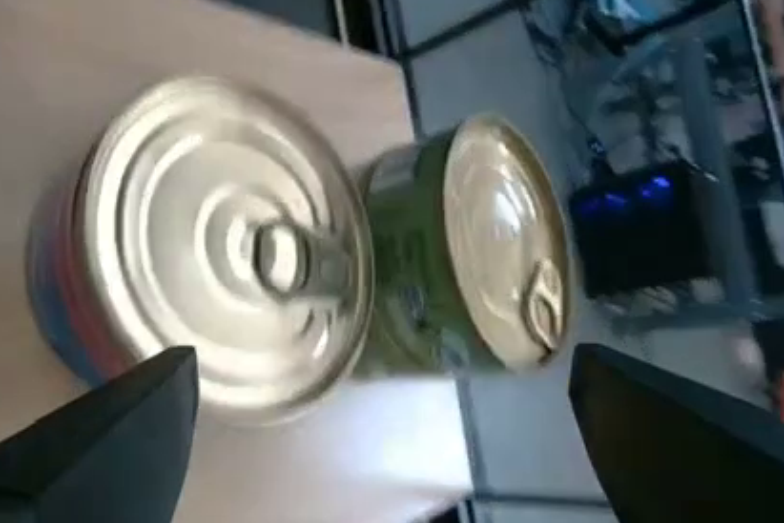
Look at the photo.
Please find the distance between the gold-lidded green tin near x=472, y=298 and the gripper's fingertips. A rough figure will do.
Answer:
7 centimeters
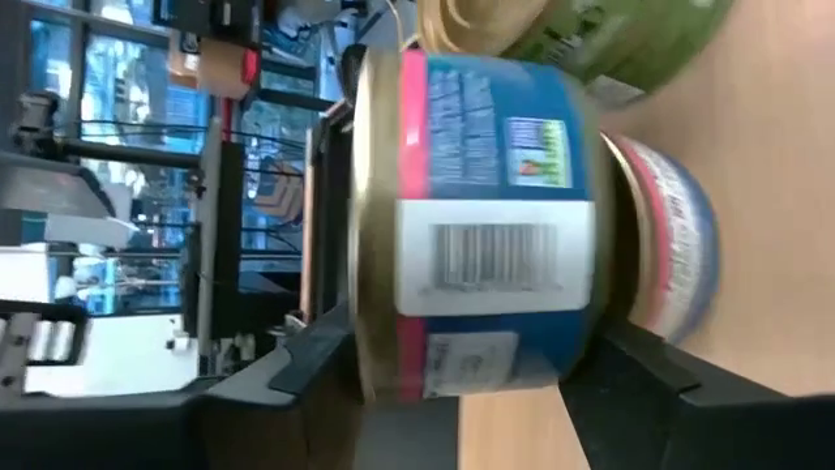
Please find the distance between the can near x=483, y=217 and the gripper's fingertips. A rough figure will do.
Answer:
4 centimeters
